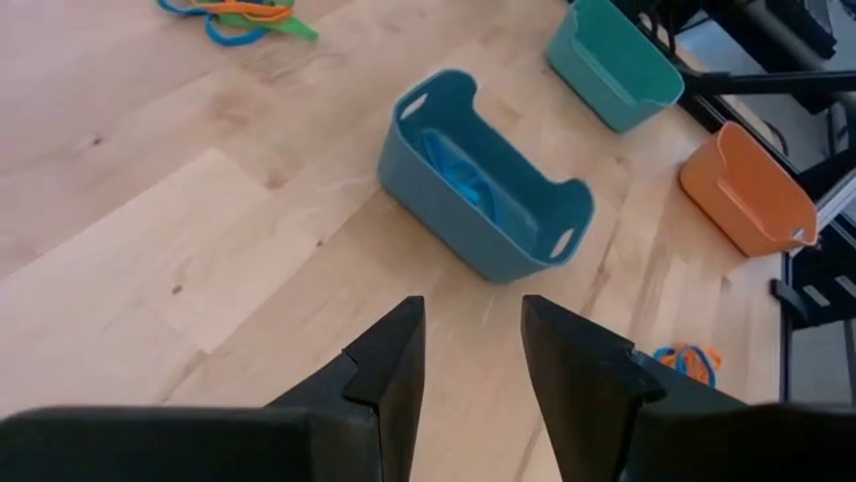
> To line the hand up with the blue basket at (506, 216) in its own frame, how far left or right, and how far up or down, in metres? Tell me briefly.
You'd move 0.051 metres to the right and 0.045 metres down.
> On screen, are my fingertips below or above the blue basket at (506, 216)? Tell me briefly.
The fingertips appear below the blue basket at (506, 216) in the photo.
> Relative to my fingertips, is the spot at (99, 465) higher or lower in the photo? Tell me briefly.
The spot at (99, 465) is lower in the photo.
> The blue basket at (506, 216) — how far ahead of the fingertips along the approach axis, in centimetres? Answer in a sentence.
Along where the gripper points, the separation between its tips and the blue basket at (506, 216) is 25.1 centimetres.
